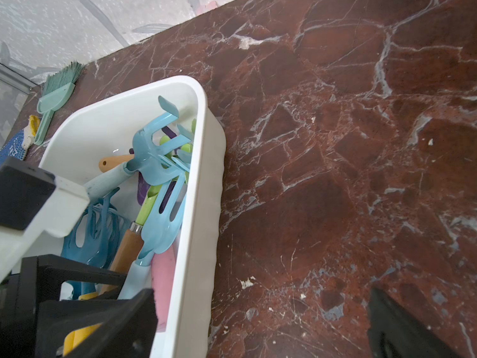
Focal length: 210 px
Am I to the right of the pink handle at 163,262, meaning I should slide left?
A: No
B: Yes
B
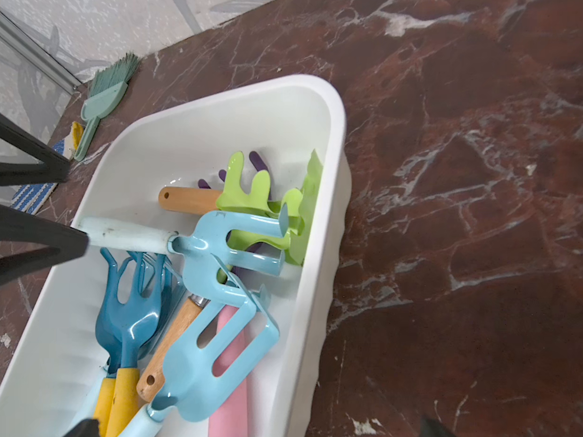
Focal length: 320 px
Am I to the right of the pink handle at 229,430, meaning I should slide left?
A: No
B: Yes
B
